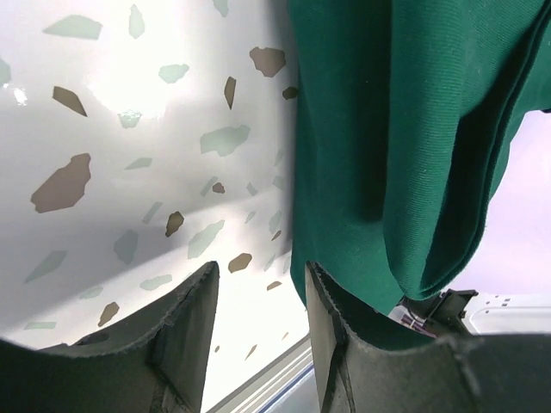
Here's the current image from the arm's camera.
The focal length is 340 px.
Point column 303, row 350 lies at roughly 406 millimeters from the camera.
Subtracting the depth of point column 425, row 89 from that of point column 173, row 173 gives 44 millimeters.
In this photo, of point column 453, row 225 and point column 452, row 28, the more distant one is point column 453, row 225.
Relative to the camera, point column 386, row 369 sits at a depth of 47 millimeters.
